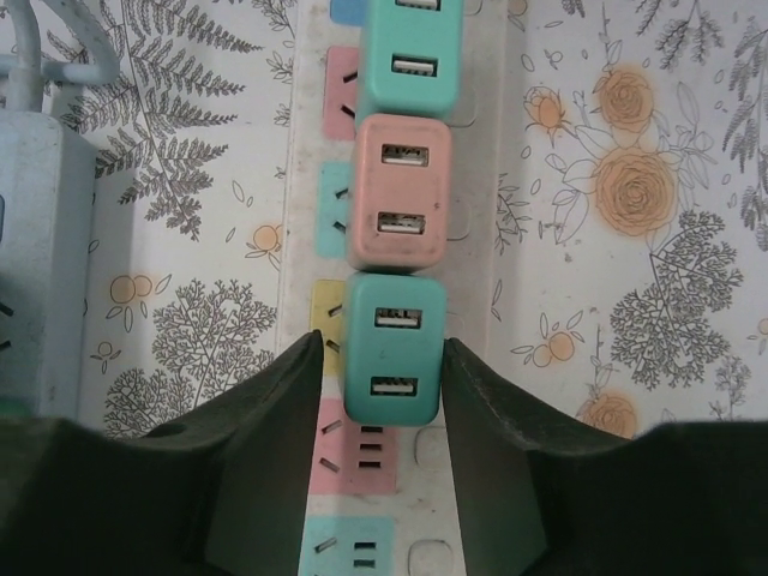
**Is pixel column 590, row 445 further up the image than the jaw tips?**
No

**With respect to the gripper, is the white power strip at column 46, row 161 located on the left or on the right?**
Left

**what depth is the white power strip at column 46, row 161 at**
158 mm

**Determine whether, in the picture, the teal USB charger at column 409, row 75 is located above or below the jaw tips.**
Above

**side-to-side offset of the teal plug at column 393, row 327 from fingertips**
Right 4 mm

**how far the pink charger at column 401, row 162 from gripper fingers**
58 mm

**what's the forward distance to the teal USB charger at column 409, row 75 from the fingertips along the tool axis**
41 mm

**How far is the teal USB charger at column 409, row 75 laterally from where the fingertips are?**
Right 8 mm

